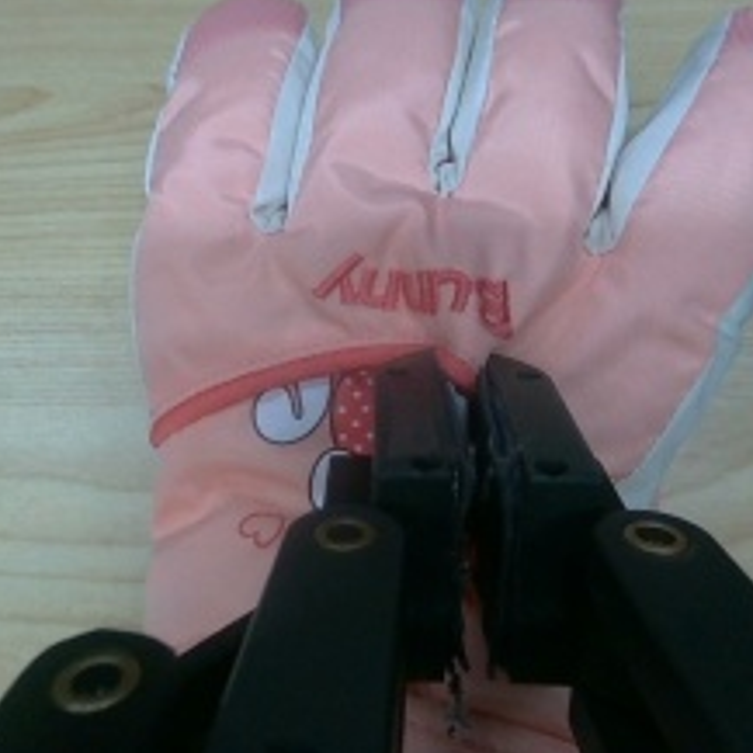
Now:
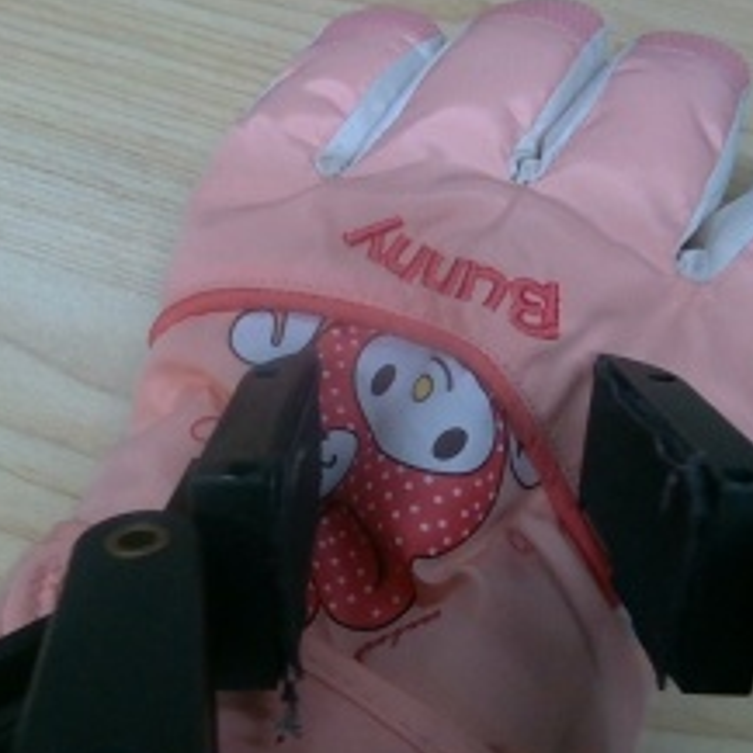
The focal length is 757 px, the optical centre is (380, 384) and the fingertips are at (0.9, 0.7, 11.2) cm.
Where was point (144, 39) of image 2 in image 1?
[75, 202]
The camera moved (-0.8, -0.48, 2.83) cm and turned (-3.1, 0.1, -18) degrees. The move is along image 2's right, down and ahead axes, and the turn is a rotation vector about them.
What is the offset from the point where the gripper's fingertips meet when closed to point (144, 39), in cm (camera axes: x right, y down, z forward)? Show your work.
Match in image 1: (75, 202)
Lens distortion: small
With the camera's turn undone = (75, 202) rotated by (3.1, -0.1, 18) degrees = (147, 71)
Disparity in y = 71 - 39 = 32 px
Pixels from centre = 71 - 384 = -313 px
Depth = (focal length * move down - pixels from centre * move ahead) / disparity = (757 * (-0.48) - (-313) * 2.83) / 32 = (-363.36 - (-885.79)) / 32 = 522.43 / 32 = 16.3 cm
Right of the camera = (x - centre x) * depth / focal length = (144 - 380) * 16.3 / 757 = -5.1 cm
Down from the camera = (y - centre y) * depth / focal length = (39 - 384) * 16.3 / 757 = -7.4 cm
From the fingertips = (right, down, depth) - fingertips = (-5.1, -7.4, 16.3) - (0.9, 0.7, 11.2) = (-6.0, -8.1, 5.1) cm
Between the fingers? no
